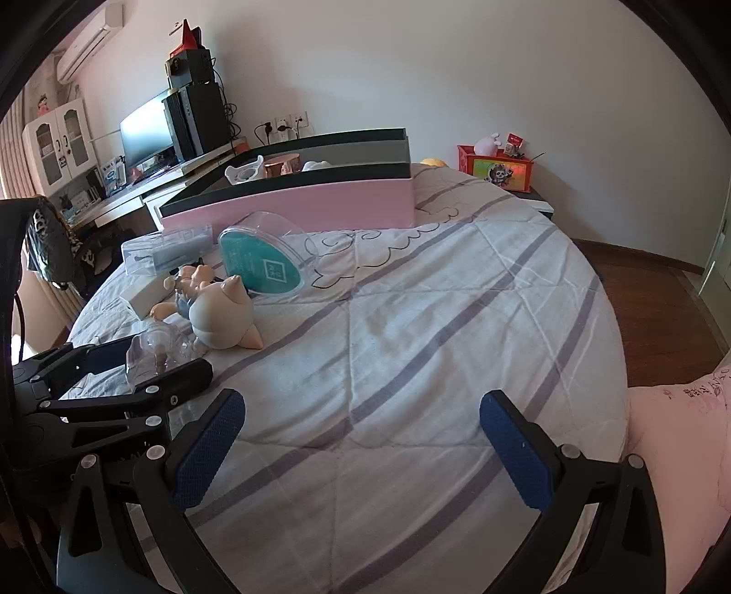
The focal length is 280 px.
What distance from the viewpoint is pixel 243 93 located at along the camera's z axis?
3.360 feet

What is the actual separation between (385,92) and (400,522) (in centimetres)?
143.6

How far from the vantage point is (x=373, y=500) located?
89 mm

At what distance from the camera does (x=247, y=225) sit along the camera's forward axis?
170mm

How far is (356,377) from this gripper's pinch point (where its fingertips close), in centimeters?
0.7

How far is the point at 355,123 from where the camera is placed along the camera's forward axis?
1133mm

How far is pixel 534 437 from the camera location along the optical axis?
0.231ft

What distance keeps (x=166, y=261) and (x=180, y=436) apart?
7.37 inches

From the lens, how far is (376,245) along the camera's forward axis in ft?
0.71

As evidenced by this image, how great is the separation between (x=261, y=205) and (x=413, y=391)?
0.21 m

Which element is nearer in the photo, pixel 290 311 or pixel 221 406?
pixel 221 406

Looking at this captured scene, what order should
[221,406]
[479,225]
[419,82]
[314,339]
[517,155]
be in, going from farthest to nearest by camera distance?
[517,155]
[419,82]
[479,225]
[314,339]
[221,406]

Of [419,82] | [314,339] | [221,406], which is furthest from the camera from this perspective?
[419,82]

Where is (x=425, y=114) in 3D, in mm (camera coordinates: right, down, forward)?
(307, -933, 1054)

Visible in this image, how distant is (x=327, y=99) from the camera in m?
1.05

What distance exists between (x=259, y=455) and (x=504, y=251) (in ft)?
0.68

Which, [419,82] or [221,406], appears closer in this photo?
[221,406]

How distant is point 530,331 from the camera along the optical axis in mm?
135

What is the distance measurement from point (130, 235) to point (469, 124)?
2.05 m

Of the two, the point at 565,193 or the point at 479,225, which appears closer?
the point at 479,225

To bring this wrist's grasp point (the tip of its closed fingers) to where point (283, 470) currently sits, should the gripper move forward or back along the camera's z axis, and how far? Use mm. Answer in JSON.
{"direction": "back", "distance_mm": 29}

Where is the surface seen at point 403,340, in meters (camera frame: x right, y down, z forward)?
(0.023, 0.014, 0.145)

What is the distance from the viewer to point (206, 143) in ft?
3.20

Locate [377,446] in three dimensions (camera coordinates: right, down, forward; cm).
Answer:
(0.7, 5.4, 10.6)

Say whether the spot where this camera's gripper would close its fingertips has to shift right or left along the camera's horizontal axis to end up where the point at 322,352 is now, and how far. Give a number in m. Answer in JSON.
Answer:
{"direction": "left", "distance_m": 0.021}

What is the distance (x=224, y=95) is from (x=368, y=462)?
5.429ft

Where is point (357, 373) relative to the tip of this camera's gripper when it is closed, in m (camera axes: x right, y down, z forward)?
(-0.002, -0.007, 0.005)
